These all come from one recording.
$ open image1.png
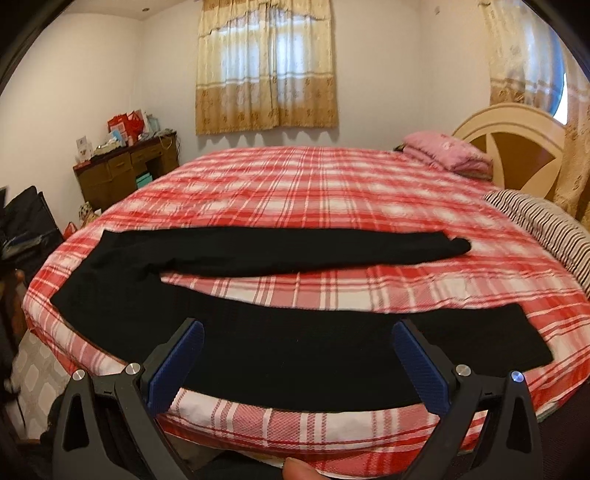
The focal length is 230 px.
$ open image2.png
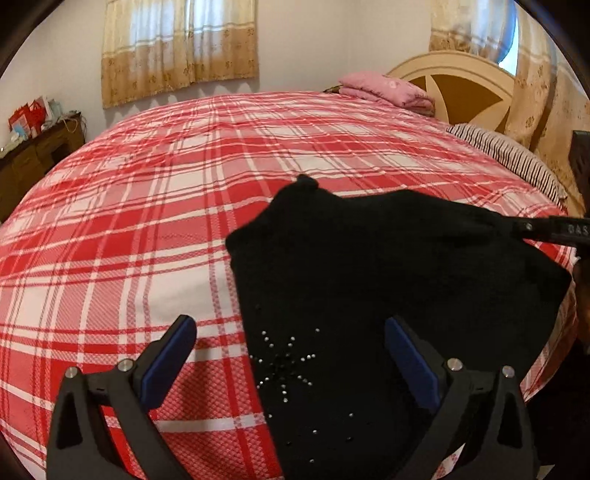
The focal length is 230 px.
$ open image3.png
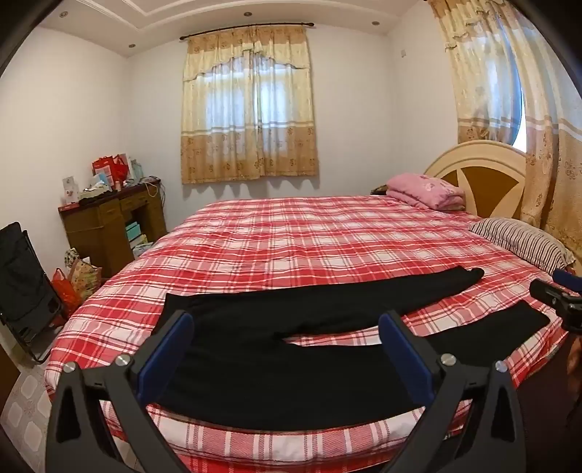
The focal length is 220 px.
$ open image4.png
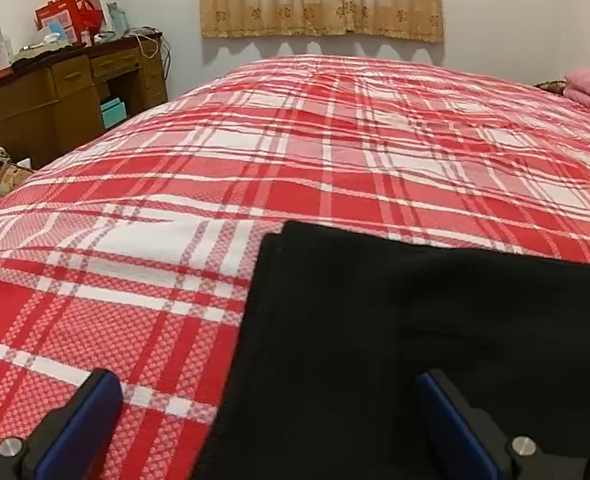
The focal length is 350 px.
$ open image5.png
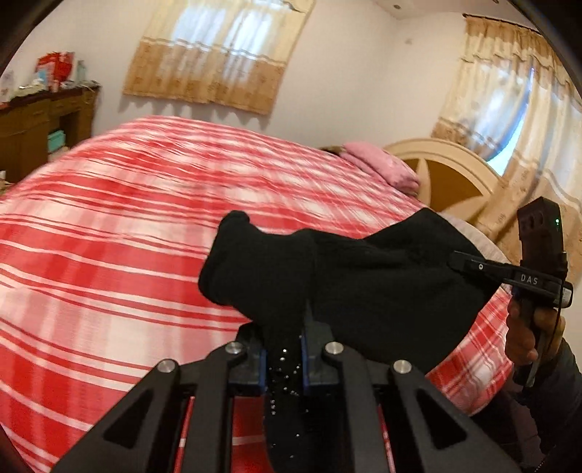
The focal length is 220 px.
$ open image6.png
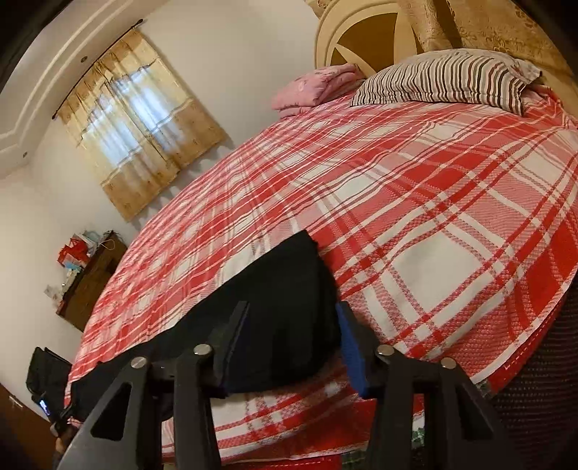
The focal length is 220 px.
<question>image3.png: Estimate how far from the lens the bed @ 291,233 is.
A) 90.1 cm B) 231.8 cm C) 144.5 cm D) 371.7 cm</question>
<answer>A</answer>
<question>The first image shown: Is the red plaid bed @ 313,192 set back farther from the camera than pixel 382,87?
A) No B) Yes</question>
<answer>A</answer>
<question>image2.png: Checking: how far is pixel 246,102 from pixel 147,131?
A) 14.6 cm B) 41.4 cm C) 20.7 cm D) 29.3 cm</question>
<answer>B</answer>
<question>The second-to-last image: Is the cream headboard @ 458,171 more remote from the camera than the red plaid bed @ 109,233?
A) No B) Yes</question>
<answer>B</answer>
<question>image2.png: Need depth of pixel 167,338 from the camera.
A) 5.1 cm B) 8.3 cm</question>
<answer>B</answer>
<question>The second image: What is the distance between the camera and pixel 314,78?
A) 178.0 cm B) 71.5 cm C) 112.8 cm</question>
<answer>A</answer>
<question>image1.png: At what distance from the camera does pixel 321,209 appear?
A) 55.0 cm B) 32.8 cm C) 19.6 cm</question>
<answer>A</answer>
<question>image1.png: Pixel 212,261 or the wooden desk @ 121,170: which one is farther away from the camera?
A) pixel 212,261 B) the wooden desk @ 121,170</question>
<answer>B</answer>
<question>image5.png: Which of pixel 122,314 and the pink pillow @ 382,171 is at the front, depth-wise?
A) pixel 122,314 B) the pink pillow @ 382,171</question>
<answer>A</answer>
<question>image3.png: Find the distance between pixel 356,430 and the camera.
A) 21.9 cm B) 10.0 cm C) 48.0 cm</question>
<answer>A</answer>
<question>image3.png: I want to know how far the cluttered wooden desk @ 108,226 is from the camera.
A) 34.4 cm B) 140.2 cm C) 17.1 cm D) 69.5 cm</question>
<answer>B</answer>
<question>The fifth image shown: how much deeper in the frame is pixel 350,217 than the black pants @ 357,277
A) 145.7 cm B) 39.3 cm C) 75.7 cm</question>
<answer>B</answer>
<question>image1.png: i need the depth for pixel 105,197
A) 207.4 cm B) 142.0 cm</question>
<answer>B</answer>
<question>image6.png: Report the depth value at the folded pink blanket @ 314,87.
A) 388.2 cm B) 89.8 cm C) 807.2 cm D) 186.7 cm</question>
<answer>B</answer>
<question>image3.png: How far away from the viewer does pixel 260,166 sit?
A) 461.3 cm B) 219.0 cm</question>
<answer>B</answer>
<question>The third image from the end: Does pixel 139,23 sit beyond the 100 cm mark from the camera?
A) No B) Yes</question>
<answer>B</answer>
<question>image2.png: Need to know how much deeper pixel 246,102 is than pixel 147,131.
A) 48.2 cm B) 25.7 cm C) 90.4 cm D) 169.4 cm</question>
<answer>B</answer>
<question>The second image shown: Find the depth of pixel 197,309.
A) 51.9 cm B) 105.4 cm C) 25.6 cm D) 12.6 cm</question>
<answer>D</answer>
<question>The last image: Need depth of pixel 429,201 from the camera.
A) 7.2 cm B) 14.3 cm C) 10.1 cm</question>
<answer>B</answer>
